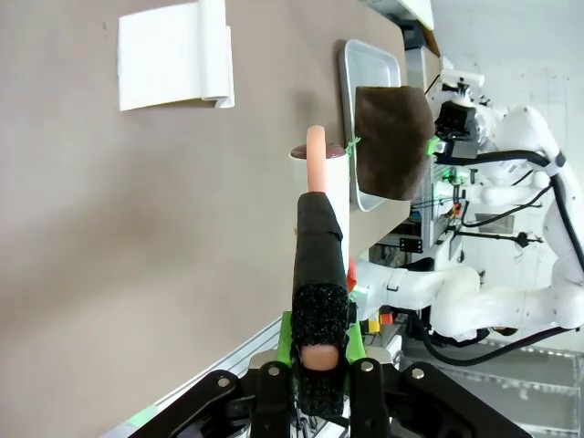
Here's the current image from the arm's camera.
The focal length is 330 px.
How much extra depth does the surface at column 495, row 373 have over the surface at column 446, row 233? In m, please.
0.76 metres

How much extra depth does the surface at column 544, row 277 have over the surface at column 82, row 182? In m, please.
2.61 metres

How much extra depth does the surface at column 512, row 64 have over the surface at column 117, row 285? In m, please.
2.31 metres

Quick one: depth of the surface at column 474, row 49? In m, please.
2.83 metres

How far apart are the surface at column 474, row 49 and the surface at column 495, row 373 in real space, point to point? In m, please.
3.61 metres

